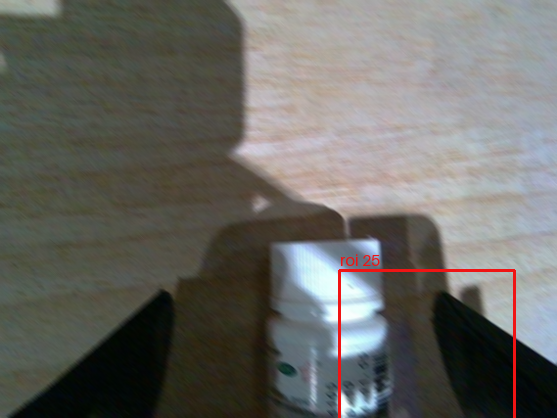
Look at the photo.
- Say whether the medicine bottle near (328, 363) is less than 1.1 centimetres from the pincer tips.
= no
